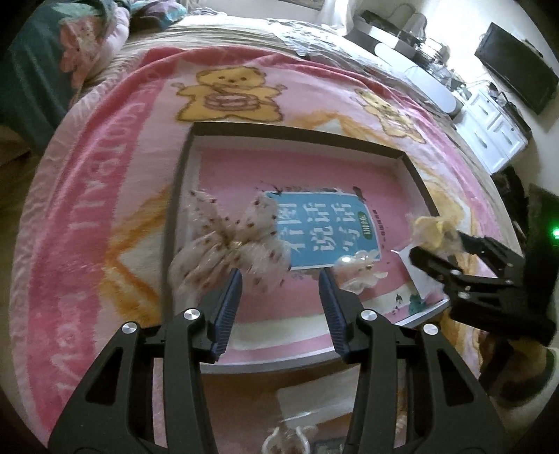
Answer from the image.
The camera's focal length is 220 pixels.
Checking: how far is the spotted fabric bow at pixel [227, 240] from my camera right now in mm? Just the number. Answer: 157
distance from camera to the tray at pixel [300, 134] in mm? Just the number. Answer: 239
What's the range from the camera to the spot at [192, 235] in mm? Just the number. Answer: 159
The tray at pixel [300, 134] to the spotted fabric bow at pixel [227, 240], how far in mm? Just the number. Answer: 157
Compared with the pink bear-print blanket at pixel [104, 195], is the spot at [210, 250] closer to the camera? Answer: yes
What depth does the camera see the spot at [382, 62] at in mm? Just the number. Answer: 917
